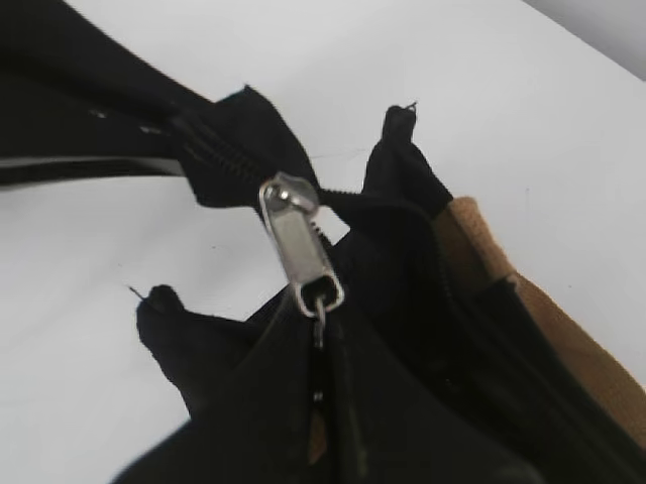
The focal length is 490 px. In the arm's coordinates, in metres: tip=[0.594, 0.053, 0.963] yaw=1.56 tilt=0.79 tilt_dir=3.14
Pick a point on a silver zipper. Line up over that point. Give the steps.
Silver zipper: pixel (300, 251)
Where the gripper would land: (318, 376)
Gap right in the picture ≈ -0.004 m
Gap up in the picture ≈ 0.014 m
Picture right, in the arm's axes = (cos(yaw), sin(yaw)) = (cos(1.56), sin(1.56)) = (0.011, 1.000)
Picture up, in the arm's axes = (-sin(yaw), cos(yaw)) = (-1.000, 0.011)
Move = gap right * picture right + gap up * picture up = -0.004 * (0.011, 1.000) + 0.014 * (-1.000, 0.011) = (-0.014, -0.004) m
New position = tip + move = (0.594, 0.053) + (-0.014, -0.004) = (0.580, 0.049) m
Length of the move = sqrt((-0.014)^2 + (-0.004)^2) = 0.015 m
Already lined up (within 0.02 m)? 0.015 < 0.02, so yes
